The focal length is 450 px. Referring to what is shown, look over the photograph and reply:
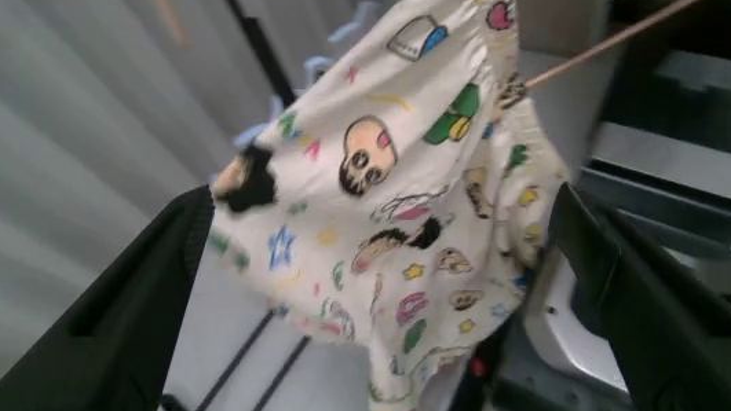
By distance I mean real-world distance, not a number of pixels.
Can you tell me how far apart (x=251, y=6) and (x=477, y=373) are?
4.285 feet

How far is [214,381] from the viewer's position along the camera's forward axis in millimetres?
1214

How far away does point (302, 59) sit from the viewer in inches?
70.18

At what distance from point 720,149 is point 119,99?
1.315 m

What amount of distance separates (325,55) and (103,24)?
0.915 meters

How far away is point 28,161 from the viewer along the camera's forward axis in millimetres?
1109

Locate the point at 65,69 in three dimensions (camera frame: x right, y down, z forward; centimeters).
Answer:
(-75.7, -34.5, 109.1)

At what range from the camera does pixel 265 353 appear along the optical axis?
48.15 inches

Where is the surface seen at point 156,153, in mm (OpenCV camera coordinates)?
(-657, -164, 1377)

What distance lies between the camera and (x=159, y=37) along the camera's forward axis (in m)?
1.256

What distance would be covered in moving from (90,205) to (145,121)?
11.79 inches

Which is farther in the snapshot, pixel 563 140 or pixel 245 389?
pixel 563 140

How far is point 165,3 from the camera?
1.232 metres

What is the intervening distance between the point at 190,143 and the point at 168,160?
4.02 inches

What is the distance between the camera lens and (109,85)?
3.889ft

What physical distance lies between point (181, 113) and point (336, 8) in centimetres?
83.6

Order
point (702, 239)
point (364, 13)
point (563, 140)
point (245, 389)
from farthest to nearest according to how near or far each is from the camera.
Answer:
point (364, 13) → point (563, 140) → point (245, 389) → point (702, 239)

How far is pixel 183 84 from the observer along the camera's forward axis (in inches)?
53.69

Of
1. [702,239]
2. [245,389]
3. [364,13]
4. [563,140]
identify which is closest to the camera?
[702,239]

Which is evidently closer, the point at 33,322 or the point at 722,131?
the point at 722,131

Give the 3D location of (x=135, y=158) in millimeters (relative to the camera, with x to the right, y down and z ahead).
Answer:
(-715, -145, 1359)

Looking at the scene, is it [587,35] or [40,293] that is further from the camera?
[587,35]

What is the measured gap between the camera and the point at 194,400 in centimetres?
119.8
